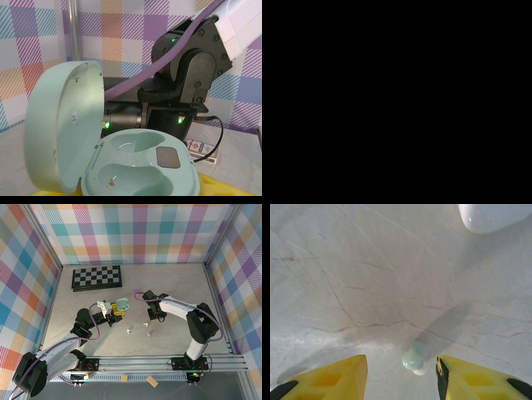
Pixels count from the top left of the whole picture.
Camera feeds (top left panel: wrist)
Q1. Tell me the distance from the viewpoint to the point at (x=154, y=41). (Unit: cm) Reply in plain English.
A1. The camera's distance to the point at (x=154, y=41) comes out to 75 cm.

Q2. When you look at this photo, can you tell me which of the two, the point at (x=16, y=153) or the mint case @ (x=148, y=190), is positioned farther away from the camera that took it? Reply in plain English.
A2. Of the point at (x=16, y=153) and the mint case @ (x=148, y=190), the one sitting further away is the point at (x=16, y=153).

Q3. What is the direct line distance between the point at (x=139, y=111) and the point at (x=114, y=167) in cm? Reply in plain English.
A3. A string stretched from the point at (x=139, y=111) to the point at (x=114, y=167) would measure 16 cm.

